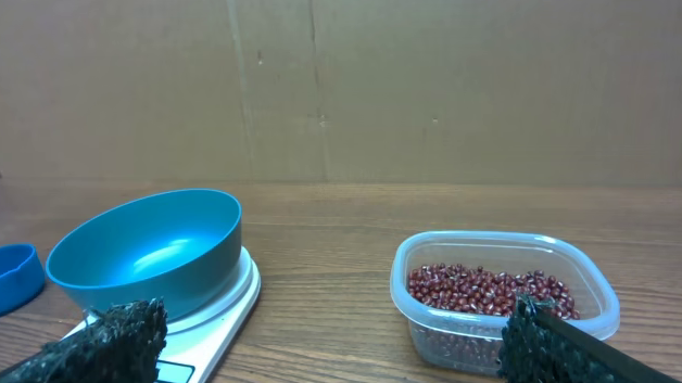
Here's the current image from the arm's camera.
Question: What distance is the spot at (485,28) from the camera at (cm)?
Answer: The spot at (485,28) sits about 50.8 cm away.

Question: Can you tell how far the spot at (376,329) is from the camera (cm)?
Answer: About 33.3 cm.

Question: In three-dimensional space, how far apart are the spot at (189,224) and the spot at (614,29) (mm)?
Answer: 609 mm or so.

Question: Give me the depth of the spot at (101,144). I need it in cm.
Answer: 74.1 cm, roughly.

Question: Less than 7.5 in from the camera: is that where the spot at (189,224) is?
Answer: Nope

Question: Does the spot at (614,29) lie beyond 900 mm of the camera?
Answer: Nope

